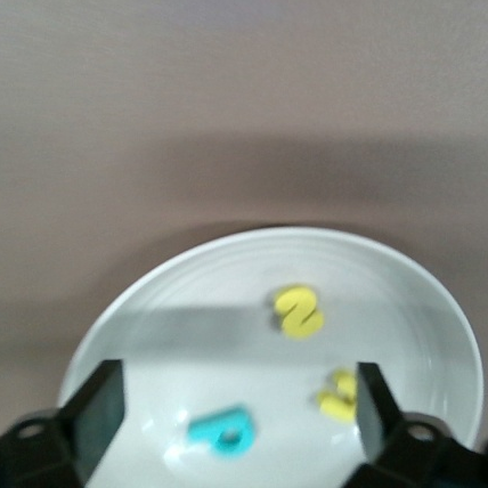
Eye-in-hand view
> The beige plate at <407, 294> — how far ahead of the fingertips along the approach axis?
Around 5.1 centimeters to go.
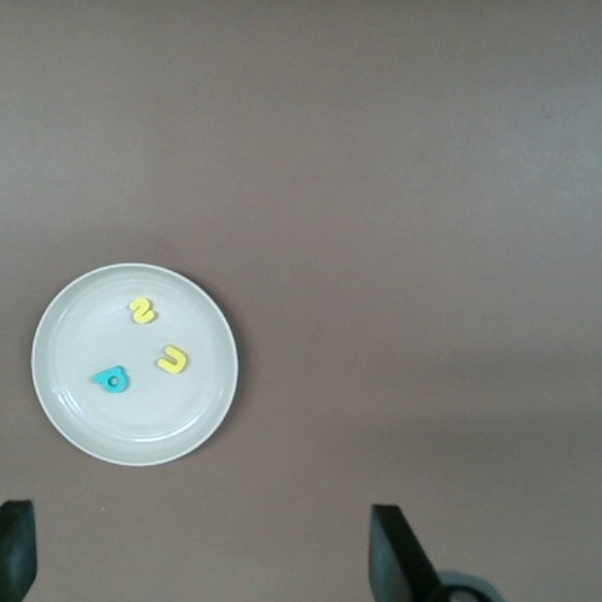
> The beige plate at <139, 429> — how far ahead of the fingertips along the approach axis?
Around 39.9 centimeters to go.
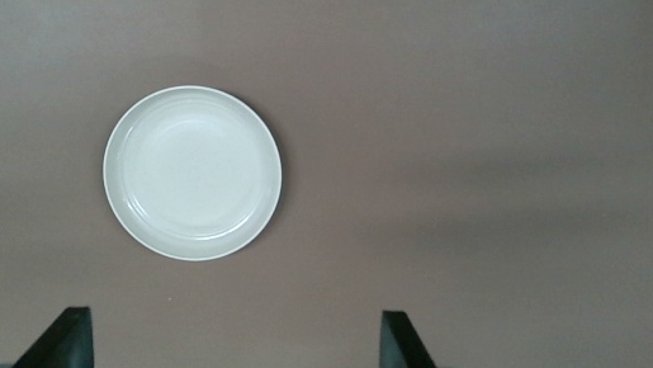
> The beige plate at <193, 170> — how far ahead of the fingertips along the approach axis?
Around 40.0 centimeters to go.
